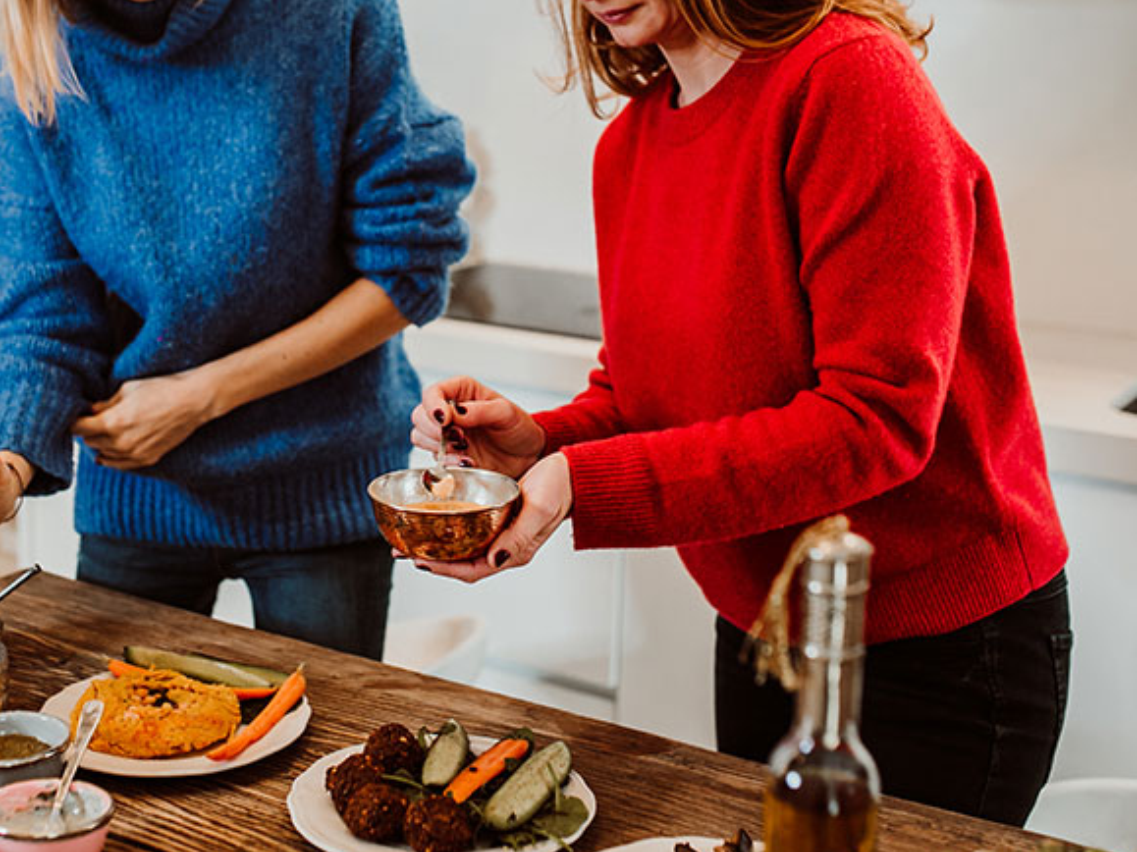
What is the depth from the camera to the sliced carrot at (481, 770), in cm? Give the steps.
Opposite edges: (447, 797), (525, 738)
Actual span across the view: about 7.7 cm
Span in pixels = sqrt((525 - 447)^2 + (797 - 738)^2) = 98 px
Focal length: about 1510 px
Distance from the camera = focal length * actual span / span in pixels = 1510 * 7.7 / 98 = 118.6 cm
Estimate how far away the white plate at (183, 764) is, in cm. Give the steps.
Opposite edges: (42, 706), (301, 735)
Actual span across the view: about 21.5 cm
Span in pixels = sqrt((301 - 42)^2 + (735 - 706)^2) = 261 px
Distance from the camera = focal length * actual span / span in pixels = 1510 * 21.5 / 261 = 124.4 cm
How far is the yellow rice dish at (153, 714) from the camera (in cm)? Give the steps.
Opposite edges: (93, 732), (241, 719)
Actual span across the view: about 12.5 cm
Span in pixels = sqrt((241 - 93)^2 + (732 - 719)^2) = 149 px
Distance from the camera = focal length * actual span / span in pixels = 1510 * 12.5 / 149 = 126.7 cm
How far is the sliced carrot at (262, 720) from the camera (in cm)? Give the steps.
Opposite edges: (211, 760), (304, 670)
Actual span across the view: about 11.2 cm
Span in pixels = sqrt((304 - 211)^2 + (760 - 670)^2) = 129 px
Distance from the camera = focal length * actual span / span in pixels = 1510 * 11.2 / 129 = 131.1 cm
